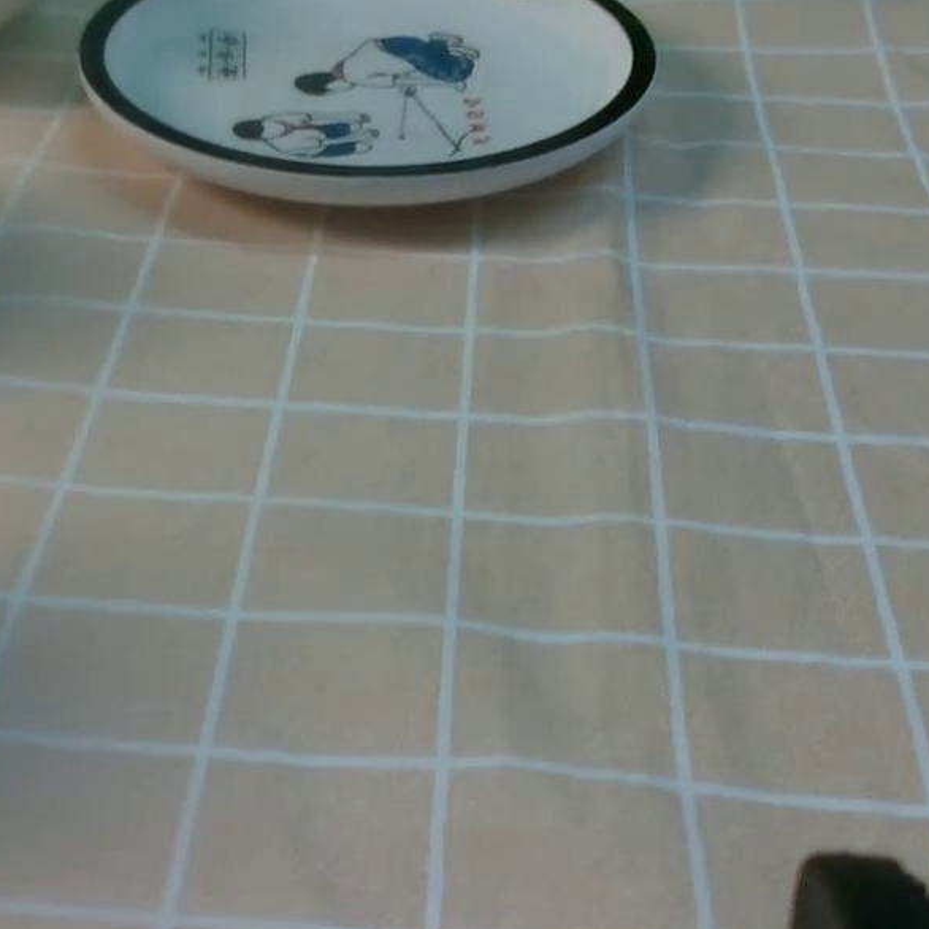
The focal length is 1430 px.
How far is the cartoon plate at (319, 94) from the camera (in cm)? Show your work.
Real size ≈ 17.5 cm
Edge pixels: (91, 95), (644, 95)
Apparent size = 644 − 91 = 553 px
Distance from the camera = focal length × real size ÷ apparent size = 1430 × 17.5 ÷ 553 = 45.3 cm
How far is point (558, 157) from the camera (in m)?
0.43
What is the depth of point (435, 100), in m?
0.49
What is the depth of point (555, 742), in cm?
29.2
